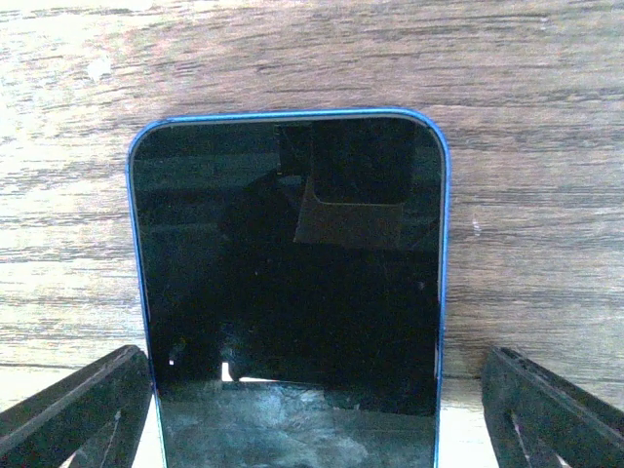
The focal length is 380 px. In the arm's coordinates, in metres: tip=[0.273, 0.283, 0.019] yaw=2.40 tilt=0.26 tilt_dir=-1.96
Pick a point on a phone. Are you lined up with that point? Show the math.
Phone: pixel (292, 292)
Where the gripper would land: (316, 371)
Gap right in the picture ≈ -0.005 m
Gap up in the picture ≈ 0.023 m
Picture right, in the arm's axes = (cos(yaw), sin(yaw)) = (cos(2.40), sin(2.40)) = (-0.737, 0.675)
Picture up, in the arm's axes = (-sin(yaw), cos(yaw)) = (-0.675, -0.737)
Move = gap right × picture right + gap up × picture up = -0.005 × (-0.737, 0.675) + 0.023 × (-0.675, -0.737) = (-0.012, -0.020) m
Target = tip + move = (0.273, 0.283) + (-0.012, -0.020) = (0.261, 0.263) m
Distance to move = √((-0.012)² + (-0.020)²) = 0.023 m
Lined up (within 0.02 m)? 0.023 ≥ 0.02, so no
